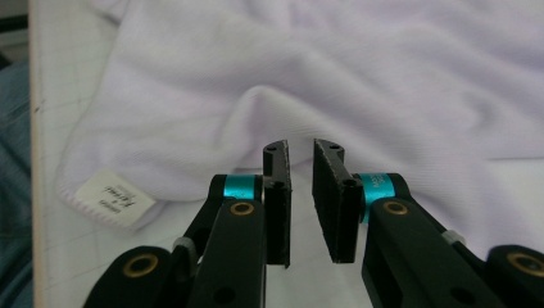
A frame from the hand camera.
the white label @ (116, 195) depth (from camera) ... 16.0 centimetres.
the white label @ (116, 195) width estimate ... 2.1 centimetres.
